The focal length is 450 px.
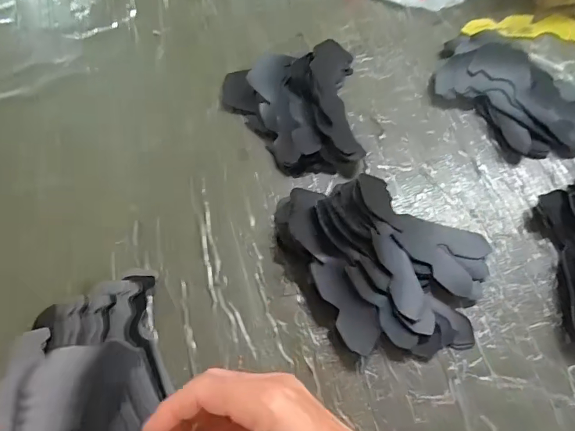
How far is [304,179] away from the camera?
45.9 cm

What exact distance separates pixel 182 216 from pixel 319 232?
5.68 inches

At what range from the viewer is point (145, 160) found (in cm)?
47.9

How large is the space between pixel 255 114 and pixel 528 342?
1.132 feet

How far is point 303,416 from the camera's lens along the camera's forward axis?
23.4cm

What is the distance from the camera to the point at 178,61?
544 millimetres

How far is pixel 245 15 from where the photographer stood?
1.860ft

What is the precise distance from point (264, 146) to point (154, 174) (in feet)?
0.40

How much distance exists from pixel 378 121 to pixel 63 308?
36.3 cm

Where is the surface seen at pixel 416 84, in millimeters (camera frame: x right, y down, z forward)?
(145, -148, 511)

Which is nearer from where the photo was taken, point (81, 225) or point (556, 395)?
point (556, 395)

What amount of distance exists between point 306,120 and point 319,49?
10.7 centimetres

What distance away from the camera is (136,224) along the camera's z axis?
1.450ft

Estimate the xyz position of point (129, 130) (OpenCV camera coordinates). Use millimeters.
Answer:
(-178, -95, 499)

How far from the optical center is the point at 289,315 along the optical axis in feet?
1.31

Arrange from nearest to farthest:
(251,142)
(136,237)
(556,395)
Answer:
(556,395)
(136,237)
(251,142)

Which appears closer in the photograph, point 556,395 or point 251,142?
point 556,395

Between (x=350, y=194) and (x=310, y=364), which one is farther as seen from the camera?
(x=350, y=194)

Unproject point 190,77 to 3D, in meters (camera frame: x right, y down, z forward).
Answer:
(-0.115, -0.164, 0.530)

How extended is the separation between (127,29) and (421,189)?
16.47 inches

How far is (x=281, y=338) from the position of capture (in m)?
0.39

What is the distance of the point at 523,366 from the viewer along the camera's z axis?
0.37 m

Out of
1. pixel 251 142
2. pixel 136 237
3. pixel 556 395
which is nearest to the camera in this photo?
pixel 556 395
